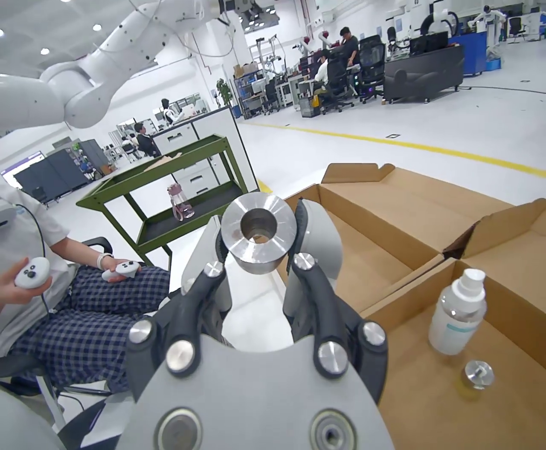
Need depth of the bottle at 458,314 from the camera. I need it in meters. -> Roughly 0.17 m.
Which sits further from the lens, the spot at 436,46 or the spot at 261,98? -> The spot at 261,98.
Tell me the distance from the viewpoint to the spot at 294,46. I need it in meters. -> Roughly 5.46 m.
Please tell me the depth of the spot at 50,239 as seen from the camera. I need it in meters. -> Roughly 0.64 m.
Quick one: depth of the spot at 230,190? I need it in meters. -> Roughly 1.36 m.
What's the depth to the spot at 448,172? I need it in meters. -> Roughly 1.40 m.
